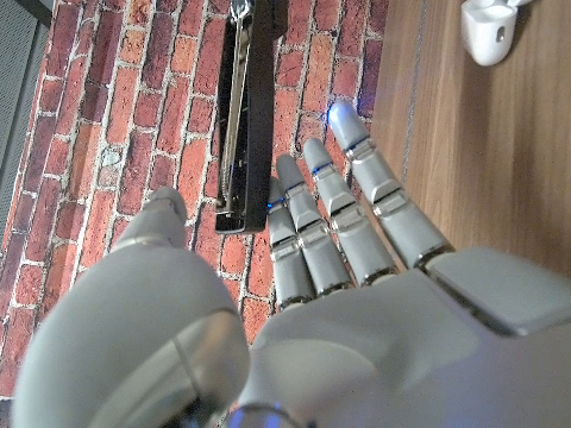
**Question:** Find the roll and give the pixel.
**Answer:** The camera can't see the roll from here.

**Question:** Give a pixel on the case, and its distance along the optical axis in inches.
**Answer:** (493, 27), 6.8 inches

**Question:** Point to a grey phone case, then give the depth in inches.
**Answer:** I don't see a grey phone case.

